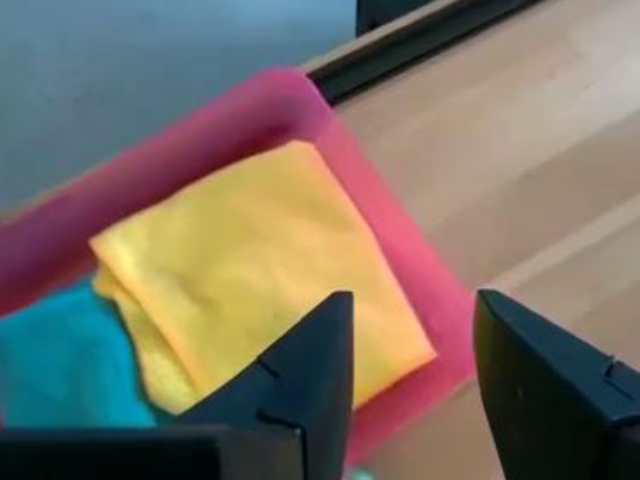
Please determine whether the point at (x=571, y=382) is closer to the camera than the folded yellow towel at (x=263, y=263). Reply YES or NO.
YES
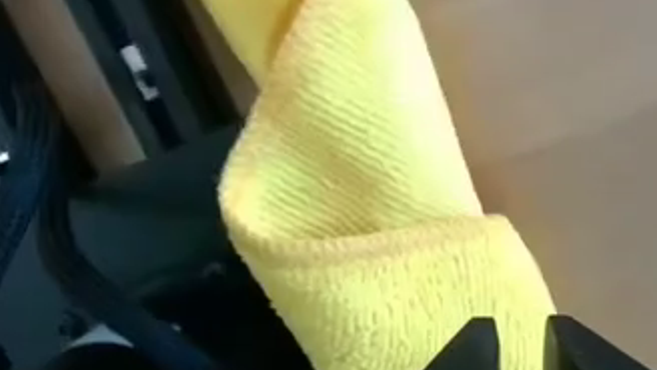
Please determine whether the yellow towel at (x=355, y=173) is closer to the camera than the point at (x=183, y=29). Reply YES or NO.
YES
